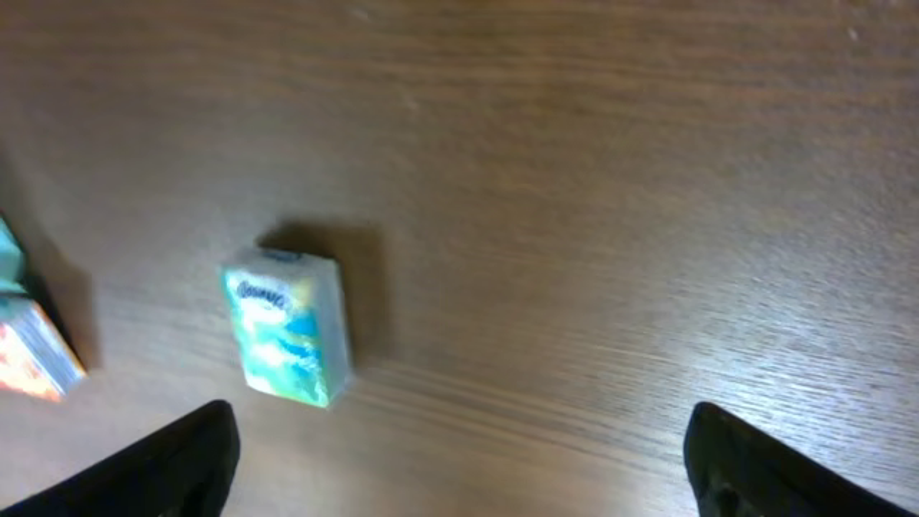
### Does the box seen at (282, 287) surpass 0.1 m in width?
no

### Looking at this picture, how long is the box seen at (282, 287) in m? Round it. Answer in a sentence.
It's about 0.08 m long.

